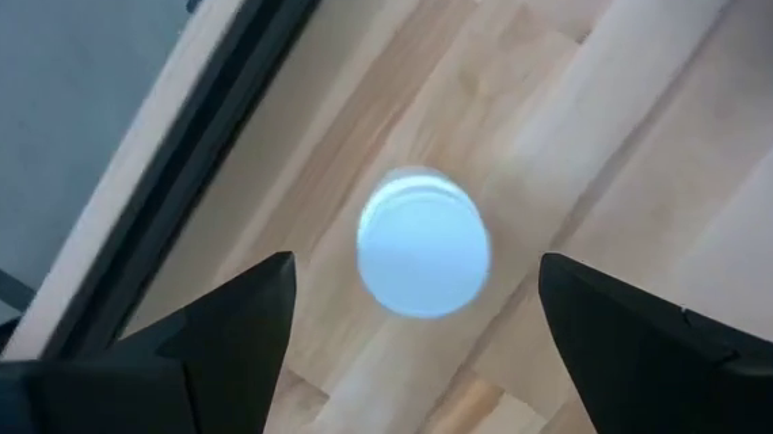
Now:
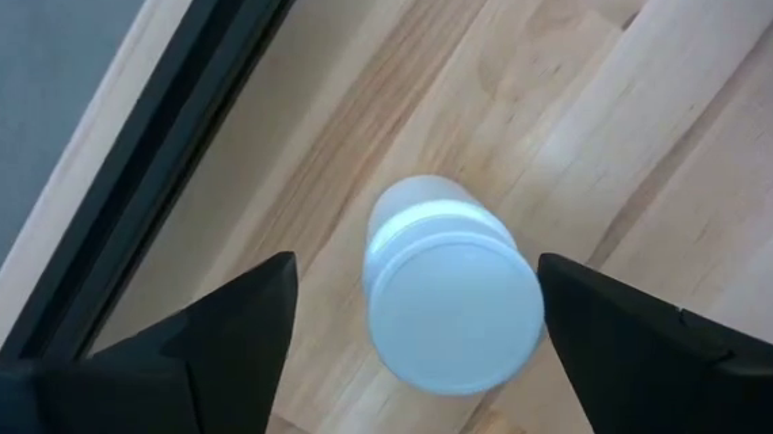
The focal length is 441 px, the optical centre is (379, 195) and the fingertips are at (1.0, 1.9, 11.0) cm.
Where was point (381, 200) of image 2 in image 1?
[377, 187]
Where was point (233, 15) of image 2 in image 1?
[257, 40]
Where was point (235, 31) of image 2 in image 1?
[257, 53]
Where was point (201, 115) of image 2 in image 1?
[228, 122]
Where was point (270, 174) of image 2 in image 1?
[282, 172]
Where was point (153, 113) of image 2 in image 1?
[192, 119]
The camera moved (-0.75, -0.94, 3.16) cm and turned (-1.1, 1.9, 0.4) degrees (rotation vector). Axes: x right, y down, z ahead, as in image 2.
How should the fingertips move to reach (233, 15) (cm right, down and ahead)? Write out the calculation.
Same point in image 1: (257, 40)
Lens distortion: small, but the parallax is too slight for a reliable depth
Depth by eye ≈ 13.7 cm
Right of the camera = (x - centre x) * depth / focal length = (233 - 379) * 13.7 / 441 = -4.5 cm
Down from the camera = (y - centre y) * depth / focal length = (15 - 195) * 13.7 / 441 = -5.6 cm
Offset = (right, down, depth) - fingertips = (-4.5, -5.6, 13.7) - (1.0, 1.9, 11.0) = (-5.5, -7.5, 2.7) cm
If I closed now, would that point be between the fingertips? no
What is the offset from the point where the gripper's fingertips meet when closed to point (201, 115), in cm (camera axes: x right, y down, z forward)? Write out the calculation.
Same point in image 1: (228, 122)
Lens distortion: small
Corrected for the turn = (228, 122) rotated by (1.1, -1.9, -0.4) degrees = (210, 113)
Parallax in x = 210 - 201 = 9 px, too small to triangulate
Depth by eye ≈ 14.4 cm
Right of the camera = (x - centre x) * depth / focal length = (201 - 379) * 14.4 / 441 = -5.8 cm
Down from the camera = (y - centre y) * depth / focal length = (115 - 195) * 14.4 / 441 = -2.6 cm
Offset = (right, down, depth) - fingertips = (-5.8, -2.6, 14.4) - (1.0, 1.9, 11.0) = (-6.8, -4.5, 3.4) cm
If I closed now, would that point be between the fingertips? no
